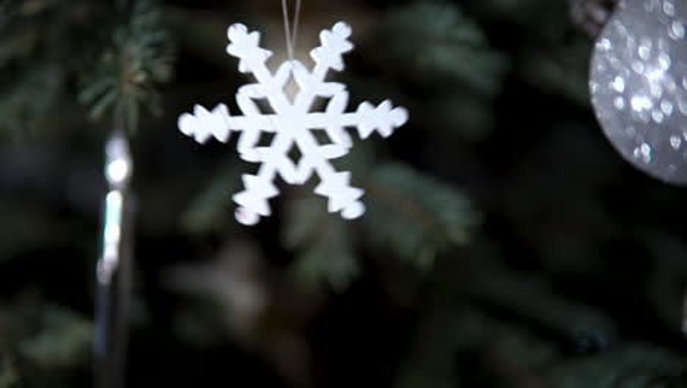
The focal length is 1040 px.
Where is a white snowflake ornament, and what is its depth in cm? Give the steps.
Pixel: (294, 122)
Edges: (229, 52), (364, 207)
Size in pixels = √((364 - 229)² + (207 - 52)²) = 206 px
True size ≈ 9.0 cm
Distance = focal length × true size / size in pixels = 1040 × 9.0 / 206 = 45.4 cm
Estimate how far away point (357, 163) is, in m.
0.536
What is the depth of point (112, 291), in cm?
55.4
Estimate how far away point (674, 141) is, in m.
0.461
